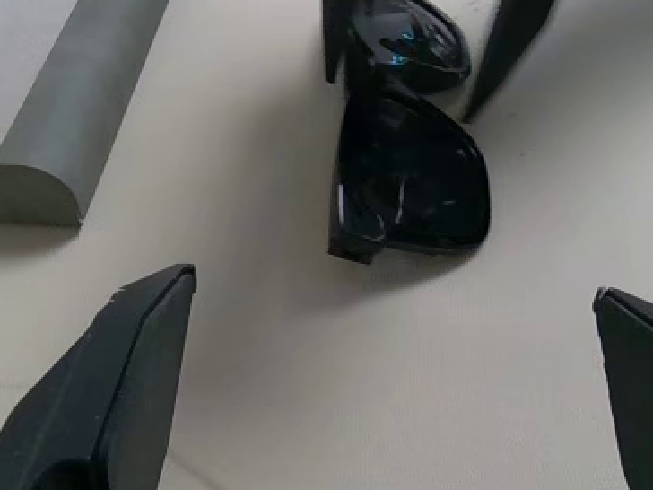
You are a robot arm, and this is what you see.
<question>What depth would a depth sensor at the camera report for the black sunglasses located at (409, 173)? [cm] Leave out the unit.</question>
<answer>23.2</answer>
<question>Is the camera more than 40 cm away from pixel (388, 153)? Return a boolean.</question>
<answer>False</answer>
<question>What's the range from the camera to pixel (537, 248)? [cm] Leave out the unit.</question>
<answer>23.1</answer>
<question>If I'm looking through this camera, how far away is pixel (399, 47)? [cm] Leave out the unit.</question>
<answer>27.2</answer>
